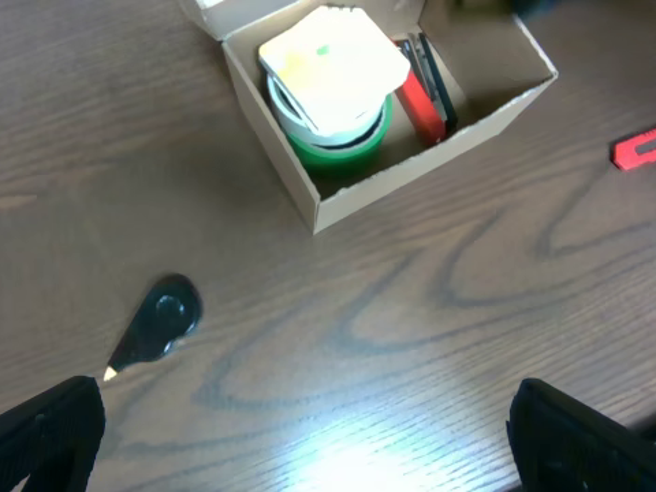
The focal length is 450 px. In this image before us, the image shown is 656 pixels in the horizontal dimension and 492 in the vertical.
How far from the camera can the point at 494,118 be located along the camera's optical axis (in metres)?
0.32

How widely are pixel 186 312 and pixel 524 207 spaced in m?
0.30

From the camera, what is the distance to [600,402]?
1.198 ft

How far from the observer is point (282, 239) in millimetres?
377

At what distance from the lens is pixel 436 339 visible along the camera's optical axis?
368 millimetres

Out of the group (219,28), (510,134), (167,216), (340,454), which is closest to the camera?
(219,28)

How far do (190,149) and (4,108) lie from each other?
0.587 feet

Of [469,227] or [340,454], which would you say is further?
[469,227]

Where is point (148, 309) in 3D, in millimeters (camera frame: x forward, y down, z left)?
(347, 51, 144)

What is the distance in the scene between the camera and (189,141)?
0.39 metres

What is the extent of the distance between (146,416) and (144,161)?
215 millimetres

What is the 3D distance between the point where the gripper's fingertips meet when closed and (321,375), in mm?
272

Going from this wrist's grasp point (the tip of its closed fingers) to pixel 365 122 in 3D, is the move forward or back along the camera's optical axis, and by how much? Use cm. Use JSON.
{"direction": "forward", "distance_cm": 22.3}

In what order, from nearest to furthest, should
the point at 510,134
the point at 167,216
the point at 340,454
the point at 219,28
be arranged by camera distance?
the point at 219,28
the point at 340,454
the point at 167,216
the point at 510,134

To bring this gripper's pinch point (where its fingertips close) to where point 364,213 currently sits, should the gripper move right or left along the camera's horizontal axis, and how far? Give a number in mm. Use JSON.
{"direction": "right", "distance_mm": 37}

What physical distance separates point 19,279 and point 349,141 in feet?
0.98

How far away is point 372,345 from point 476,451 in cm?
11.4

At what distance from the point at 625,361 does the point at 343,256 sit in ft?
0.80

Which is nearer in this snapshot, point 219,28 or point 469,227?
point 219,28

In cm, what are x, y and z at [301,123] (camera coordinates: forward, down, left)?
(30.5, -8.4, 1.9)

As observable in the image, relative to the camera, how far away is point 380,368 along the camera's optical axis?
0.36 meters

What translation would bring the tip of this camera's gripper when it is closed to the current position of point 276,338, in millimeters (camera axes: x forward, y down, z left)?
(266, 41, 36)

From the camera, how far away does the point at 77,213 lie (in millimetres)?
372

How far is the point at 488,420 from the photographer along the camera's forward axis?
1.175 ft

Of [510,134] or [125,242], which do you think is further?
[510,134]

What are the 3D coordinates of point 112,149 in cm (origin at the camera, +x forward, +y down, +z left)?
(38.5, -8.6, 19.3)

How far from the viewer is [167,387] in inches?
13.75
